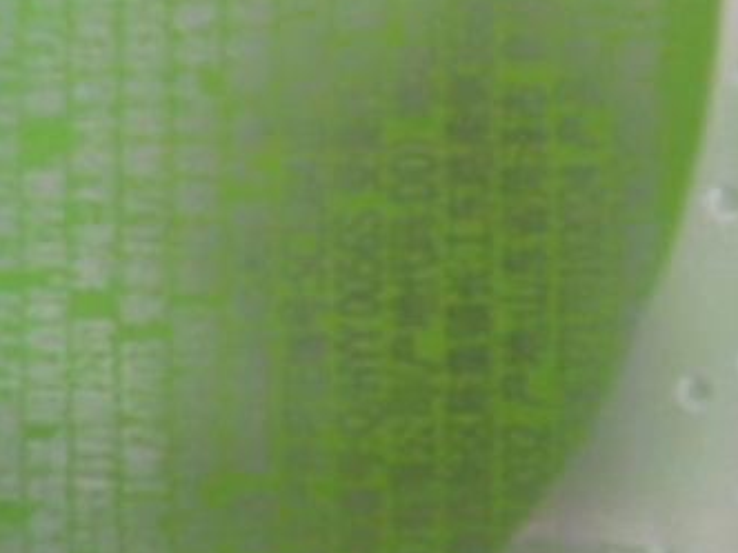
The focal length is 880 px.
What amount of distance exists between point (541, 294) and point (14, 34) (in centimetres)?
3.3

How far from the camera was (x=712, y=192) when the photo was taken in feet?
0.164

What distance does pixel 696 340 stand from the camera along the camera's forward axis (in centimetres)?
5.0

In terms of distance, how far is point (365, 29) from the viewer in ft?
0.160

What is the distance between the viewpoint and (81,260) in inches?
1.93

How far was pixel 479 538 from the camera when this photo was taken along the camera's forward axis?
49mm

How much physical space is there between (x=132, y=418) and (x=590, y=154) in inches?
1.16

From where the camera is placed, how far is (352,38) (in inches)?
1.92

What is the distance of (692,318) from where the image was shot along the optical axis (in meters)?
0.050

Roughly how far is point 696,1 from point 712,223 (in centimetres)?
1.2

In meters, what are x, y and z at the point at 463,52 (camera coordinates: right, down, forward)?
(0.005, -0.012, 0.049)

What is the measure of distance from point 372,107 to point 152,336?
0.058 ft

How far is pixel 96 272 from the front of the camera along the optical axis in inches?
1.93

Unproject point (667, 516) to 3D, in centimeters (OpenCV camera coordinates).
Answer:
(1.7, 1.4, 5.0)

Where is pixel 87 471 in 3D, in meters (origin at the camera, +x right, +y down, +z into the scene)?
(-0.016, 0.011, 0.049)

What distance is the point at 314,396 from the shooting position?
4.9cm

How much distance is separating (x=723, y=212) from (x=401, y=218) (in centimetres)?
1.8
